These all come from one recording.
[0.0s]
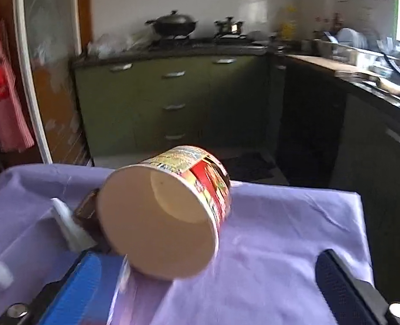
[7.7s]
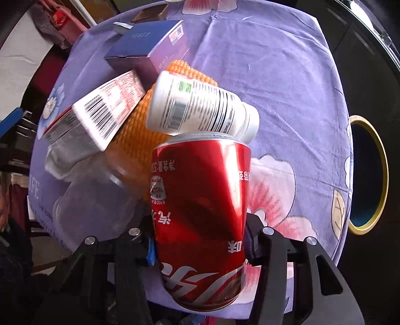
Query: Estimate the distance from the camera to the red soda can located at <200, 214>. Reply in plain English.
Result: Measured from the camera, the red soda can located at <200, 214> is 7.1 centimetres away.
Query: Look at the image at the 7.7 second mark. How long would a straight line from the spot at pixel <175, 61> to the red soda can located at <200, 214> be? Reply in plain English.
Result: Between the spot at pixel <175, 61> and the red soda can located at <200, 214>, the distance is 16.8 centimetres.
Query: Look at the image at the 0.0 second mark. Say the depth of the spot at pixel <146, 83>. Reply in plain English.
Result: The scene depth at the spot at pixel <146, 83> is 166.2 centimetres.
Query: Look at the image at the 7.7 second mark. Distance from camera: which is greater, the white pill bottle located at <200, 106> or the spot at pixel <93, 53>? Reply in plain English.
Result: Of the white pill bottle located at <200, 106> and the spot at pixel <93, 53>, the more remote from the camera is the spot at pixel <93, 53>.
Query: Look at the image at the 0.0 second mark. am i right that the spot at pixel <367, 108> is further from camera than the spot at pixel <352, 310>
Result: Yes
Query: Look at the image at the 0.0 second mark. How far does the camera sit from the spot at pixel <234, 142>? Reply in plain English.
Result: The spot at pixel <234, 142> is at a depth of 190.5 centimetres.
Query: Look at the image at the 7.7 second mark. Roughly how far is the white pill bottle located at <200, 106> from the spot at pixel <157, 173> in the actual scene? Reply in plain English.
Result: Straight-line distance, the white pill bottle located at <200, 106> to the spot at pixel <157, 173>: 5.2 centimetres.
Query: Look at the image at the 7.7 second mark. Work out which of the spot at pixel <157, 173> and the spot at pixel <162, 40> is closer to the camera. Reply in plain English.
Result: The nearer to the camera, of the spot at pixel <157, 173> and the spot at pixel <162, 40>, is the spot at pixel <157, 173>.
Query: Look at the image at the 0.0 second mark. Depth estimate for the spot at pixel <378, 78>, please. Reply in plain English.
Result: The distance from the camera to the spot at pixel <378, 78> comes out to 67.3 centimetres.
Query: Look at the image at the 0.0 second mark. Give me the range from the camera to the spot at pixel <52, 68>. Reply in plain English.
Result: Relative to the camera, the spot at pixel <52, 68> sits at a depth of 130.1 centimetres.
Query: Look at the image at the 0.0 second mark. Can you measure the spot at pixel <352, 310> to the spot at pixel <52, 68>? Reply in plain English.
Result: The straight-line distance between the spot at pixel <352, 310> and the spot at pixel <52, 68> is 162.7 centimetres.
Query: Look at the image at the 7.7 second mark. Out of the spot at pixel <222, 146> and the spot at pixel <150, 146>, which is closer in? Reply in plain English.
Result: Between the spot at pixel <222, 146> and the spot at pixel <150, 146>, the one that comes first in depth is the spot at pixel <222, 146>.
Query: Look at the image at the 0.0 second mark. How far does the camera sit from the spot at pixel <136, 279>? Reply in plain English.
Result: The distance from the camera to the spot at pixel <136, 279> is 27.4 centimetres.
